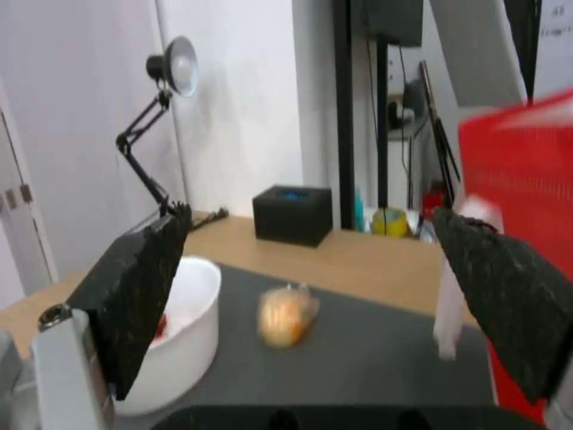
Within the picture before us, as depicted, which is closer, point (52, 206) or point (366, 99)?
point (52, 206)

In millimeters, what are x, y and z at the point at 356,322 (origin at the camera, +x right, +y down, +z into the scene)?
(122, 142, 514)

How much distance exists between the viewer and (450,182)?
2.546 m

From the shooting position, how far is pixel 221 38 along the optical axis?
0.903 metres

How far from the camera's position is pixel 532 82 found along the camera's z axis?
1.563 m

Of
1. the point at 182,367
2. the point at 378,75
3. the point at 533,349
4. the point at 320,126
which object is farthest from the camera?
the point at 378,75

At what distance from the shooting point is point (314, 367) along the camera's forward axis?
0.445 meters

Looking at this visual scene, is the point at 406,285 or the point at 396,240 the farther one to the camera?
the point at 396,240

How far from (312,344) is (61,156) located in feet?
3.595

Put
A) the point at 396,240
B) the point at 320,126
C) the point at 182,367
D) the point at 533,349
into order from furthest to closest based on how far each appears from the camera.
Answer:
the point at 320,126 → the point at 396,240 → the point at 182,367 → the point at 533,349

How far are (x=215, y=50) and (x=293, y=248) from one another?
544 mm

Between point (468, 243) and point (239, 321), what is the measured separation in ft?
1.663

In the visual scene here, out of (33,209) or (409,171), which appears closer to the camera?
(33,209)

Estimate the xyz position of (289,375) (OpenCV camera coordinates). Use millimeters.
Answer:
(3, 180, 438)

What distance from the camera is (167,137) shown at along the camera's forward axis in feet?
3.522

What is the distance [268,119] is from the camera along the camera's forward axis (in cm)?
89.1

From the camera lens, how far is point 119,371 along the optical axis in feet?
0.243

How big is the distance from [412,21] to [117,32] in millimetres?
1203

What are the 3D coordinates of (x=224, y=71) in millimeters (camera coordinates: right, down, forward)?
(-201, -346, 929)

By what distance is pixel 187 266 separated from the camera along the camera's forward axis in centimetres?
55.4

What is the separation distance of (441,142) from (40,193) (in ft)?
8.883

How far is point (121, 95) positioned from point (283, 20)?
758mm

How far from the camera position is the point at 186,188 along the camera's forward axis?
1151 mm
